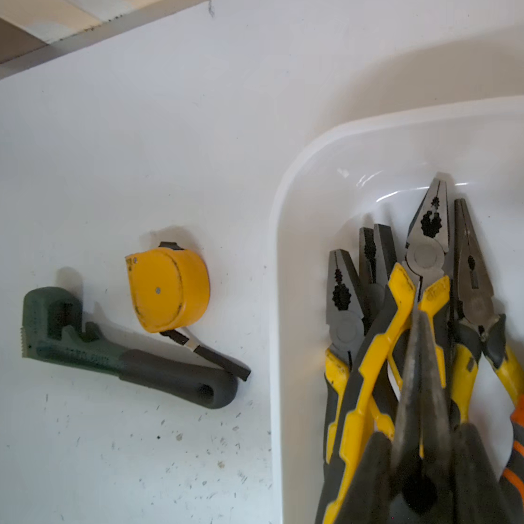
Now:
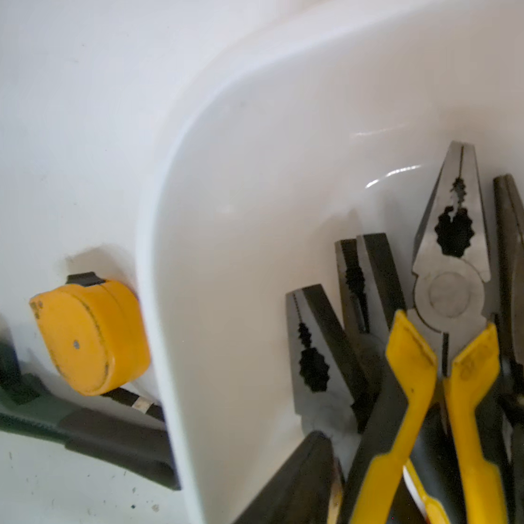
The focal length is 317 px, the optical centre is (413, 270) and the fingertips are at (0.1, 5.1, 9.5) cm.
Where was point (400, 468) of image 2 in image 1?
[389, 347]
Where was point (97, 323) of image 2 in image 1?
[180, 275]
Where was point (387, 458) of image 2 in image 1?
[383, 336]
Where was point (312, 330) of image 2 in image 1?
[343, 273]
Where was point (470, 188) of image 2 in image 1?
[441, 203]
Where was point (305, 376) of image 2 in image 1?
[335, 301]
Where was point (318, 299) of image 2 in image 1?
[347, 257]
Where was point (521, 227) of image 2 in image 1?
[467, 227]
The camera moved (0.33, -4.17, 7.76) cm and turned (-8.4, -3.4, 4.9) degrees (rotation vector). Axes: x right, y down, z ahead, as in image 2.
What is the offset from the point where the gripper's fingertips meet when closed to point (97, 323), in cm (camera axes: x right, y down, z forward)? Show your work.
Same point in image 1: (180, 275)
Lens distortion: small
Without the rotation = (180, 275) rotated by (8.4, 3.4, -4.9) degrees = (206, 248)
Parallax in x = 206 − 97 = 109 px
Pixels from centre = 206 − 413 = -207 px
Depth = (focal length × move right − pixels from centre × move ahead) / parallax = (317 × 0.33 − (-207) × 7.76) / 109 = (104.61 − (-1606.32)) / 109 = 1710.93 / 109 = 15.7 cm
Right of the camera ≈ -15.8 cm
Down from the camera ≈ 2.5 cm
Offset = (right, down, depth) − fingertips = (-15.8, 2.5, 15.7) − (0.1, 5.1, 9.5) = (-15.9, -2.6, 6.2) cm
Would the fingertips close on that exact spot? no
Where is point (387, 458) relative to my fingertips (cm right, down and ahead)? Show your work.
Same point in image 1: (383, 336)
Lens distortion: small
Without the rotation = (383, 336) rotated by (8.4, 3.4, -4.9) degrees = (406, 290)
Parallax in y = 290 − 458 = -168 px
Pixels from centre = 290 − 270 = 20 px
Depth = (focal length × move down − pixels from centre × move ahead) / parallax = (317 × (-4.17) − 20 × 7.76) / (-168) = (-1321.89 − 155.2) / (-168) = -1477.09 / (-168) = 8.8 cm
Right of the camera ≈ -0.7 cm
Down from the camera ≈ 4.9 cm
Offset = (right, down, depth) − fingertips = (-0.7, 4.9, 8.8) − (0.1, 5.1, 9.5) = (-0.8, -0.2, -0.7) cm
Would the fingertips close on that exact spot? yes
